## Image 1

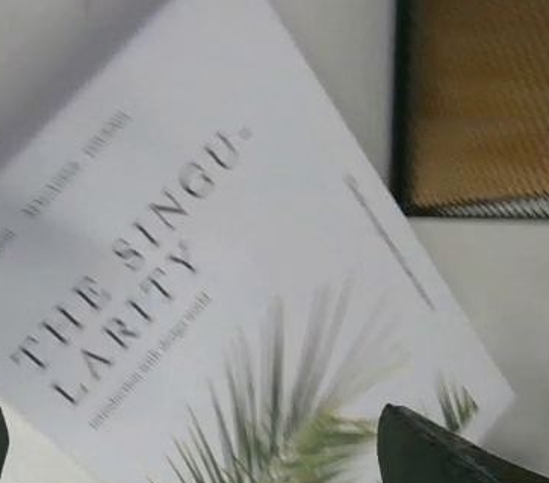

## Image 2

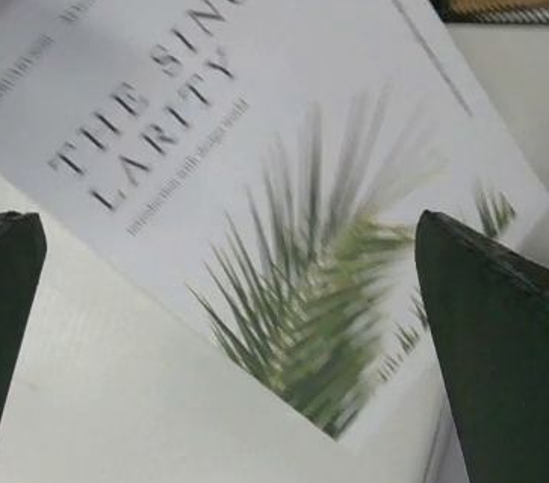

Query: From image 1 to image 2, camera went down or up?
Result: down
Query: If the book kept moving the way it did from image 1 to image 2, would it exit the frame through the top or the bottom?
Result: the top
